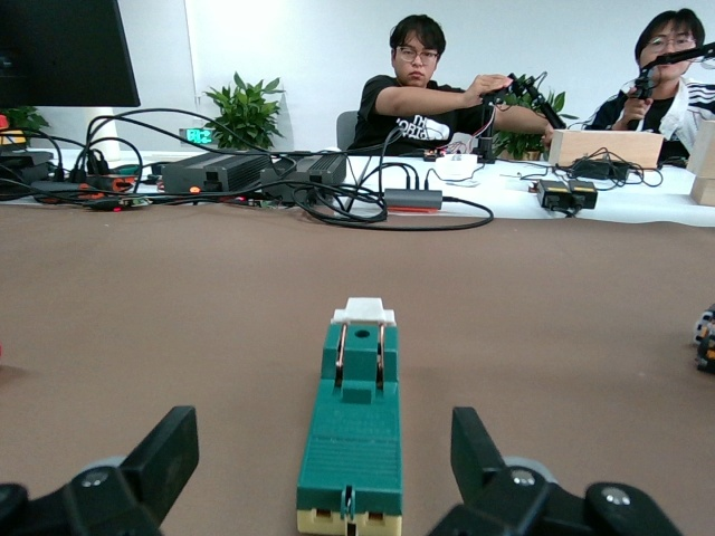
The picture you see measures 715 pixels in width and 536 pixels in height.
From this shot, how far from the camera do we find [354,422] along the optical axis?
0.675 ft

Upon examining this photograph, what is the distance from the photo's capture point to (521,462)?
0.692 feet

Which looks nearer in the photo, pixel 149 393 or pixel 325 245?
pixel 149 393

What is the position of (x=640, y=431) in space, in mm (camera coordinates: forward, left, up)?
(245, -160, -91)

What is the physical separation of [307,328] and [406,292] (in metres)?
0.111

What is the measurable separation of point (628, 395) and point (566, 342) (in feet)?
0.214

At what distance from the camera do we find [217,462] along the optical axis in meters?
0.221

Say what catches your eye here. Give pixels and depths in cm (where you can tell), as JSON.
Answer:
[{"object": "white desk", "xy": [503, 197], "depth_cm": 83.3}, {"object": "dark monitor", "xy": [67, 50], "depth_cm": 75.0}, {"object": "small wooden box", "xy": [603, 142]}, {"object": "pale wall", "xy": [291, 39]}]

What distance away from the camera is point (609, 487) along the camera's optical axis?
10.0cm

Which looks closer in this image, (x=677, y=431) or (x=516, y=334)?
(x=677, y=431)

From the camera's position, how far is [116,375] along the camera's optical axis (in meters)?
0.287

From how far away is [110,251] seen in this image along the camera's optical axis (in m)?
0.500

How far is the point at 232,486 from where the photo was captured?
0.208 m

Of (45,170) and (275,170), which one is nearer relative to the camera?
(275,170)

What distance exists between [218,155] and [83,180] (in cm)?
24.1

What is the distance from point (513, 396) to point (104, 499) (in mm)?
235

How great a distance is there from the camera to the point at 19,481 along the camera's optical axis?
0.209 meters

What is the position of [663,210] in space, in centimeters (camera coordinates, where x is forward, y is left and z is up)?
(75.9, -53.5, 11.1)
